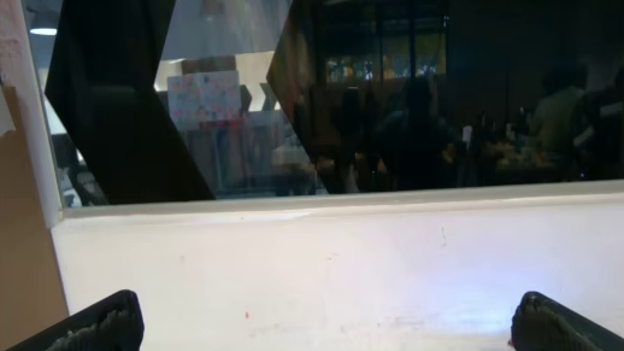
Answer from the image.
measured depth of point column 368, row 135 ... 0.685 m
depth reading for point column 317, row 180 ... 0.711 m
point column 276, row 113 distance from viewpoint ... 0.695 m
camera range to point column 429, row 227 ... 0.660 m
true distance point column 276, row 113 to point column 368, row 135 ... 0.166 m
